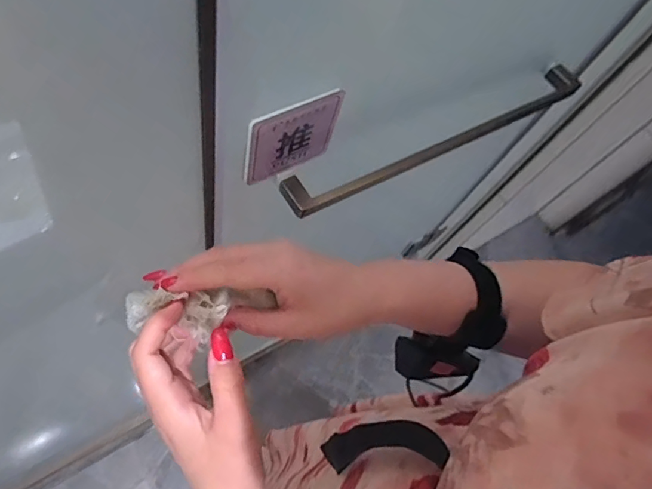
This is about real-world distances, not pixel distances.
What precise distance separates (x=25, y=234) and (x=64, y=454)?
587mm

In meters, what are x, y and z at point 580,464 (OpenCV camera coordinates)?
(0.107, 0.095, 0.229)

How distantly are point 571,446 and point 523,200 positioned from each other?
1.595m

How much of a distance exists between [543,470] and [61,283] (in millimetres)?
1308

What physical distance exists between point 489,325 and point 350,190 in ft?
0.697

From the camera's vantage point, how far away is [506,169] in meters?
1.146

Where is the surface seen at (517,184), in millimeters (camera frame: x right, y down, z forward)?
(436, -144, 1192)

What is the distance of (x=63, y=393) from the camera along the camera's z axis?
1.231 m

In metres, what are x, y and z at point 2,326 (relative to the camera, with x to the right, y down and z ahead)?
(-0.843, 0.213, 1.128)

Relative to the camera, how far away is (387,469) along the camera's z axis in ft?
1.330

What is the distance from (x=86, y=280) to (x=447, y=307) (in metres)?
1.197

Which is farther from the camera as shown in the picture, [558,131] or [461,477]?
[558,131]

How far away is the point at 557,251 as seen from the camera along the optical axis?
1.761 metres

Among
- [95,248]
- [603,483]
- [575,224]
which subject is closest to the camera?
[603,483]

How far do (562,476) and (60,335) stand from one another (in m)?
1.330

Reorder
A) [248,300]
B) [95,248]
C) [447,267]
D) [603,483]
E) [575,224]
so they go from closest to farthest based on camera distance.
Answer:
[603,483] < [248,300] < [447,267] < [95,248] < [575,224]

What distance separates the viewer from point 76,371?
1.263 metres

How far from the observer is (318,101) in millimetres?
434

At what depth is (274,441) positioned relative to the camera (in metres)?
1.026

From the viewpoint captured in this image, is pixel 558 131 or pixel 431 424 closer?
pixel 431 424

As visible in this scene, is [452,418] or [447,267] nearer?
[447,267]

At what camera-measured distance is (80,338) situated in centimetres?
128.1

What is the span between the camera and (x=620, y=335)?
0.266m
